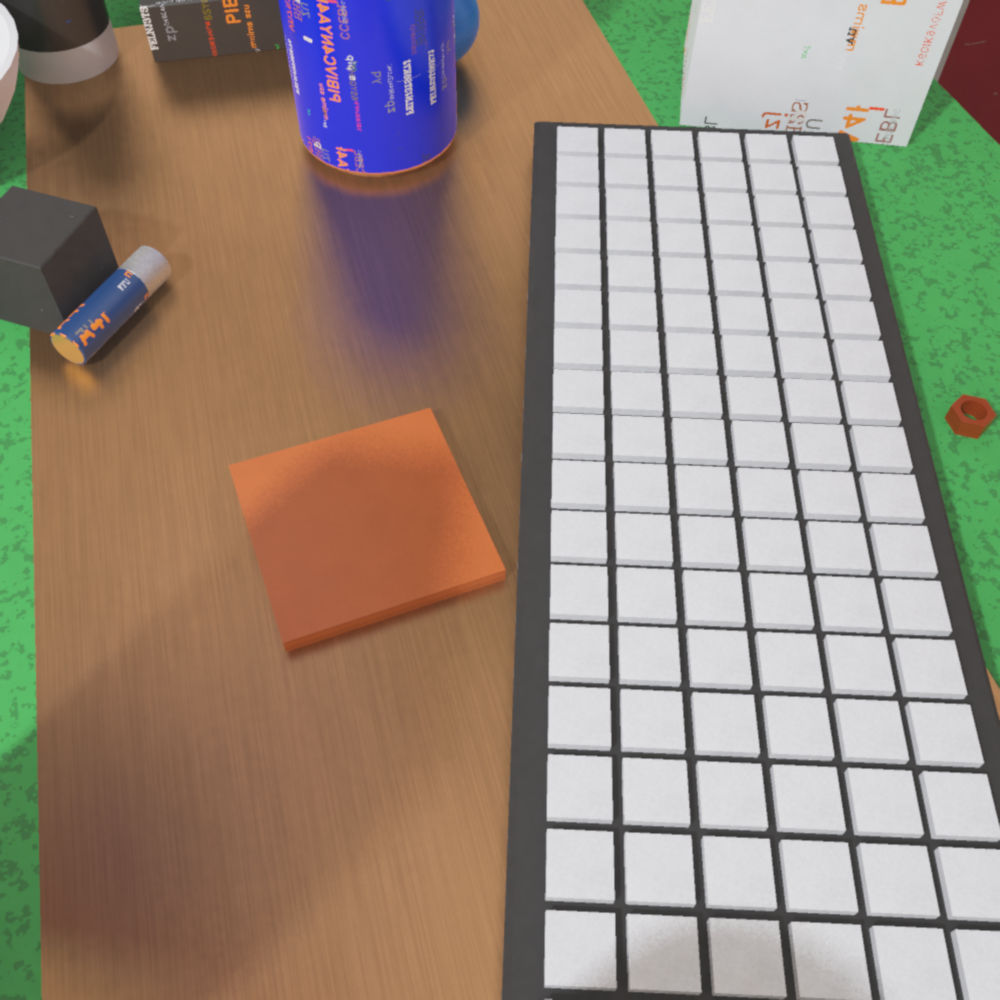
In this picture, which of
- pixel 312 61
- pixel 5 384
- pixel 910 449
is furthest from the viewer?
pixel 312 61

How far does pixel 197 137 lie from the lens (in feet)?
1.437

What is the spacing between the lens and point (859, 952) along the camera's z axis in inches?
9.30

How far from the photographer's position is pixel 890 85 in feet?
1.378

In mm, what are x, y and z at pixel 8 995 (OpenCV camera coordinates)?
(-116, 117, 244)

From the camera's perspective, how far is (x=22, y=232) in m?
0.350

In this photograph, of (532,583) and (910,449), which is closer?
(532,583)

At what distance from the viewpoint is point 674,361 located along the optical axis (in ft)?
1.126

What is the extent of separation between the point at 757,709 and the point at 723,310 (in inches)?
5.80

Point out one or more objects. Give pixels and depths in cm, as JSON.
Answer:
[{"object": "keyboard", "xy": [735, 597], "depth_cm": 29.1}, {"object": "tile", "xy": [363, 527], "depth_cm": 31.7}]

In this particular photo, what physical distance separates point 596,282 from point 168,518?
0.166 meters

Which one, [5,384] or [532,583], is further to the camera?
[5,384]

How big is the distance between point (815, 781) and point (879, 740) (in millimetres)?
22

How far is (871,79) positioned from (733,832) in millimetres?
315

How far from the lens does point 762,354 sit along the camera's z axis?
346 millimetres

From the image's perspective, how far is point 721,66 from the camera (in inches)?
16.67

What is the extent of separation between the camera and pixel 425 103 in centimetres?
40.2

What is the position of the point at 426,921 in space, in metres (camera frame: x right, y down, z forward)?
(-0.018, 0.104, 0.255)
